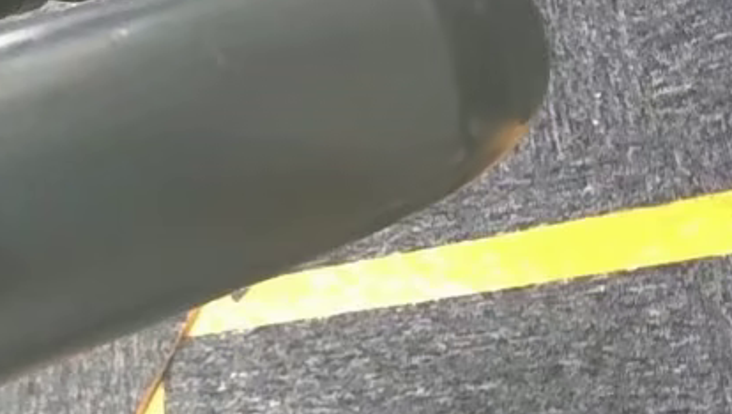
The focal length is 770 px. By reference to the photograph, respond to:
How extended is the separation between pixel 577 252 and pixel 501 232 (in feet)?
0.205

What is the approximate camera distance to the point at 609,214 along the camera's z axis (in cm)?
64.2

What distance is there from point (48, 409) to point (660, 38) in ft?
2.370

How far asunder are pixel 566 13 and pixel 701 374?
315 mm

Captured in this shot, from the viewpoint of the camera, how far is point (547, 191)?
66.4 centimetres

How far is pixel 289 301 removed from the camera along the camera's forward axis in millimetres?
721

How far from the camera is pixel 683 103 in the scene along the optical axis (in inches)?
25.25

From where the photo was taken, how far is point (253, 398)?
71.3 cm

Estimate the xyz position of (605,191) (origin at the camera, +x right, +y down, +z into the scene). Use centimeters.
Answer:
(18.9, -1.4, 64.7)

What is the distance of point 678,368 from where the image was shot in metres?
0.602

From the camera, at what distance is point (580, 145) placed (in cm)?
66.3

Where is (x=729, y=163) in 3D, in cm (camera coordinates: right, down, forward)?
(27.2, -3.5, 61.9)

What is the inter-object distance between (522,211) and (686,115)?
0.147m

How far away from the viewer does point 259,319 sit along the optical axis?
73.0 cm

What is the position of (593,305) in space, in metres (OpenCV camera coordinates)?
(0.174, 0.075, 0.633)

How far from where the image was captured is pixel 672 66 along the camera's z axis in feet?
2.135
